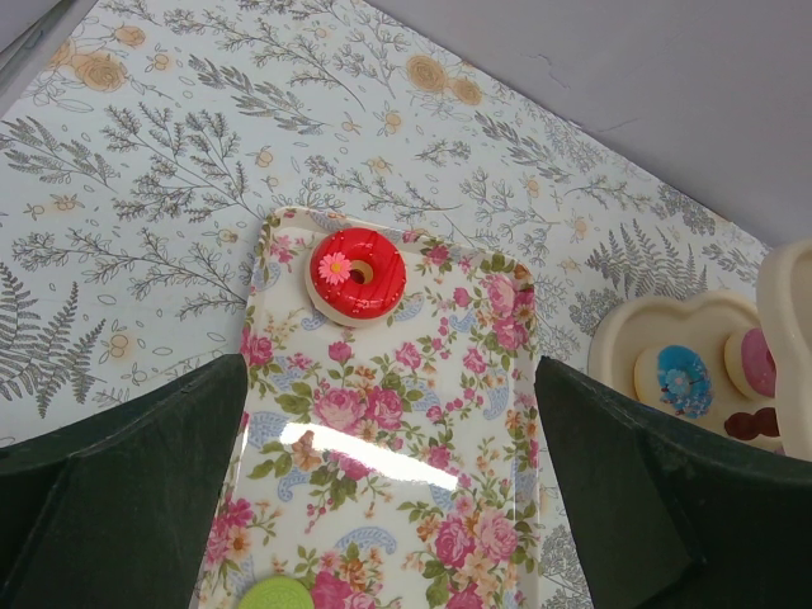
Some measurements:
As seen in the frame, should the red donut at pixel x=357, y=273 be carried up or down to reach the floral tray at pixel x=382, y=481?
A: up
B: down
B
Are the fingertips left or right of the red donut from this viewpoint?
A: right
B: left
A
